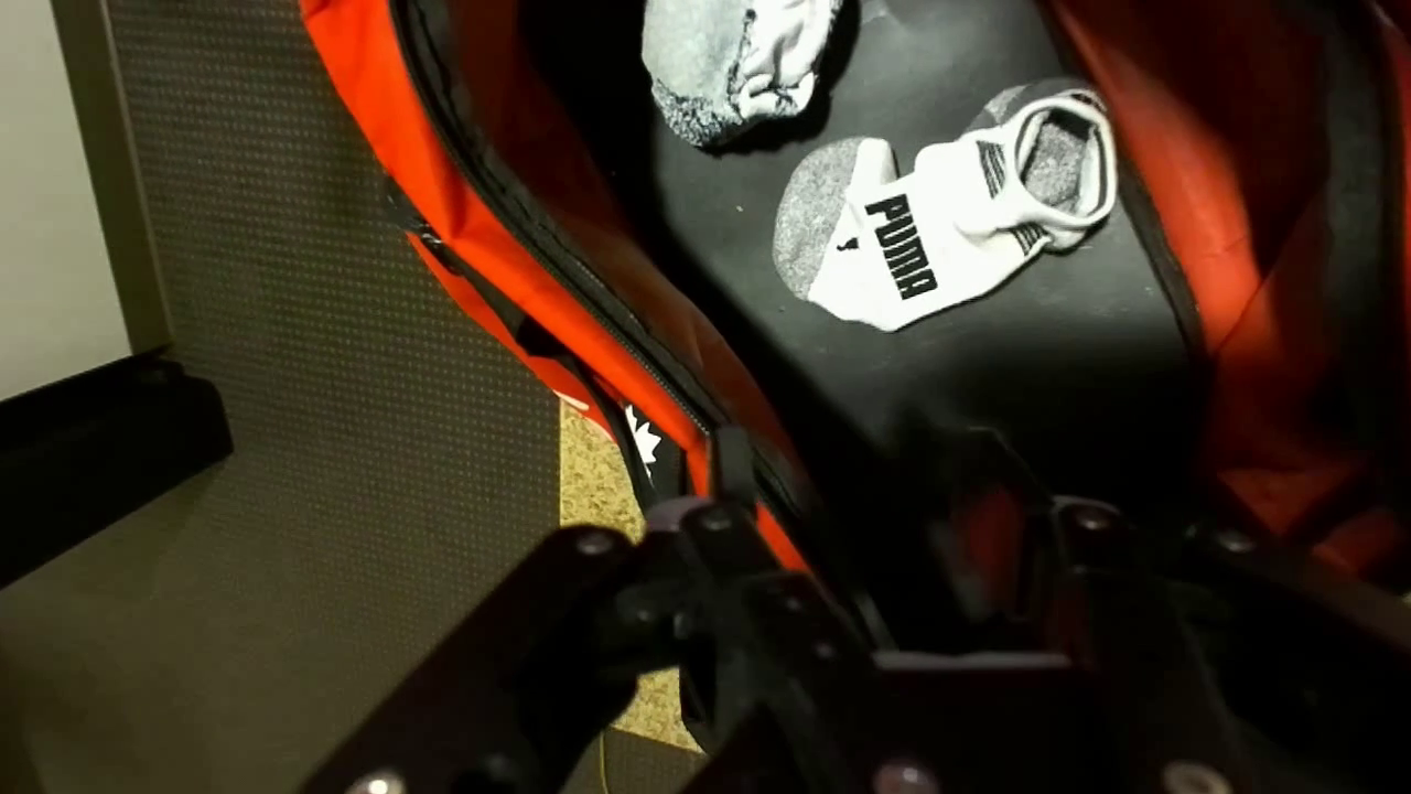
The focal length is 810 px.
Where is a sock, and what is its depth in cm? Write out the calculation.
Position in the image: (732, 51)
Endpoints: (650, 73), (814, 73)
Apparent size = 814 − 650 = 164 px
True size ≈ 7.4 cm
Depth = focal length × true size ÷ apparent size = 810 × 7.4 ÷ 164 = 36.5 cm
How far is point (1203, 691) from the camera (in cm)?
8.2
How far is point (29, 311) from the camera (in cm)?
151.1
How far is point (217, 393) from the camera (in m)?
1.87
